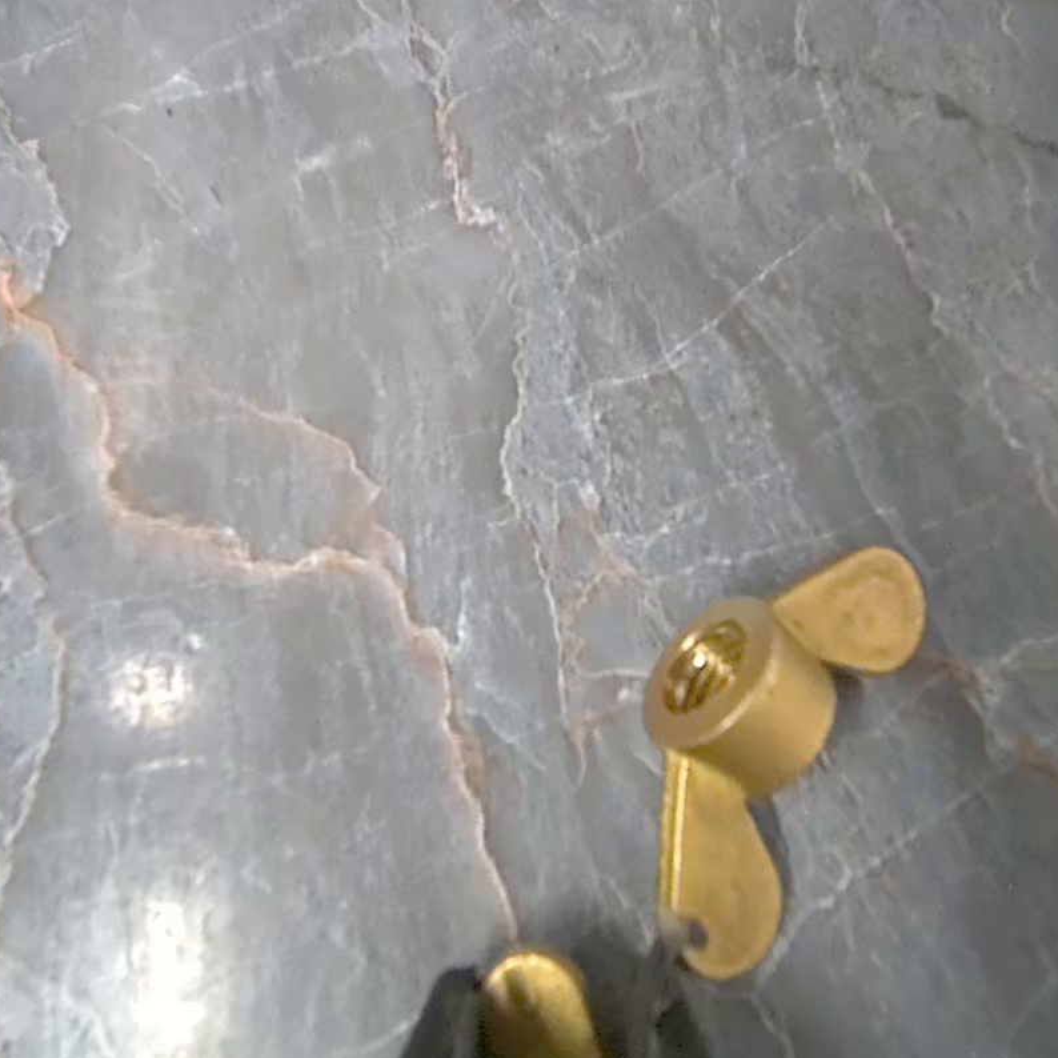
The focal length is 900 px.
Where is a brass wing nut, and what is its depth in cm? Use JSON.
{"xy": [744, 689], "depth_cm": 9.1}
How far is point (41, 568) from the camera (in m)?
0.116
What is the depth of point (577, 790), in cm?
10.5
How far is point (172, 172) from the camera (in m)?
0.134
